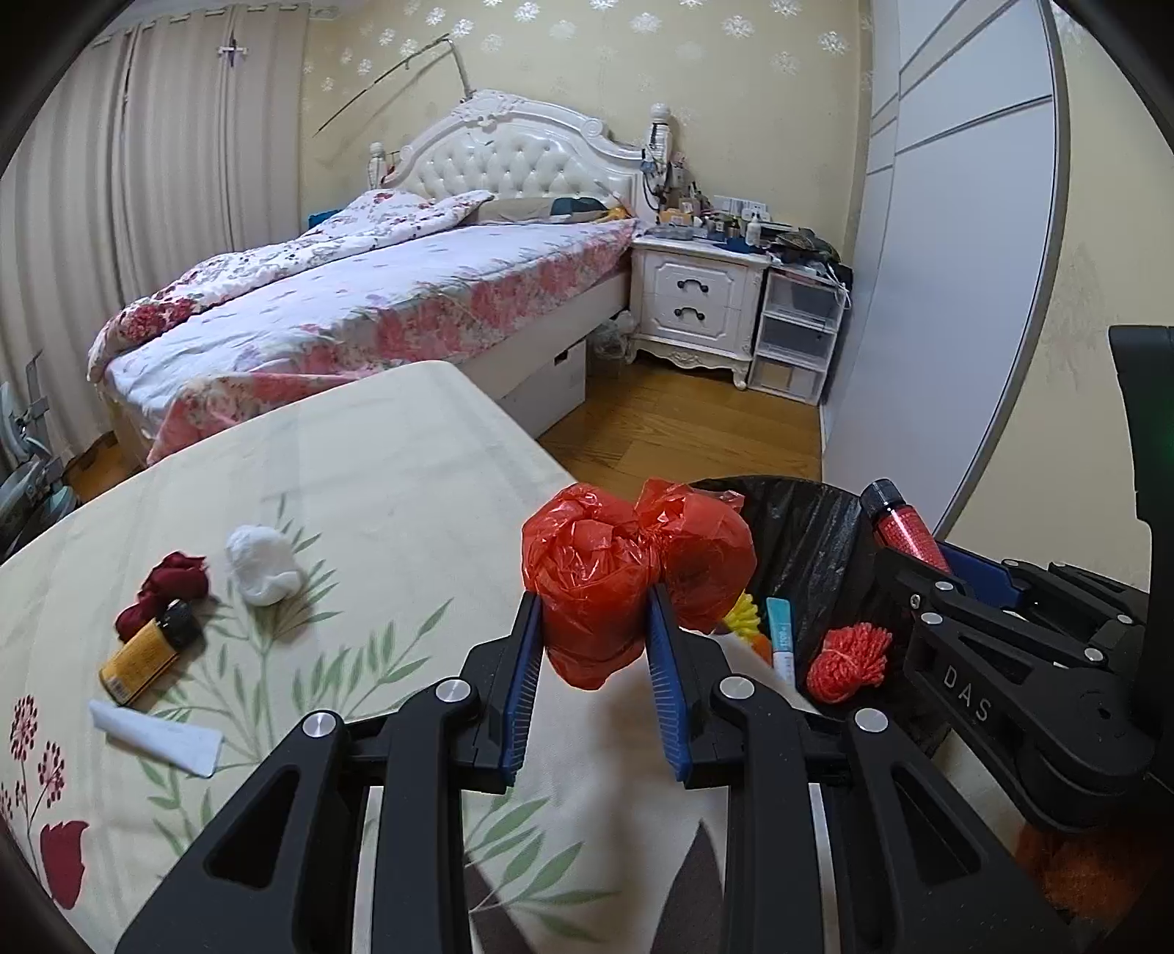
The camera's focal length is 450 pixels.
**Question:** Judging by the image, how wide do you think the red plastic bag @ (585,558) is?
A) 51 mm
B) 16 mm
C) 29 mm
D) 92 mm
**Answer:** C) 29 mm

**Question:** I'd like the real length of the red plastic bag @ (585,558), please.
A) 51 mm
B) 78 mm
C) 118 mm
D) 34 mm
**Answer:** A) 51 mm

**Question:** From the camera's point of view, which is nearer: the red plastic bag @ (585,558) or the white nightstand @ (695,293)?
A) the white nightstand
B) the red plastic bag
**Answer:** B) the red plastic bag

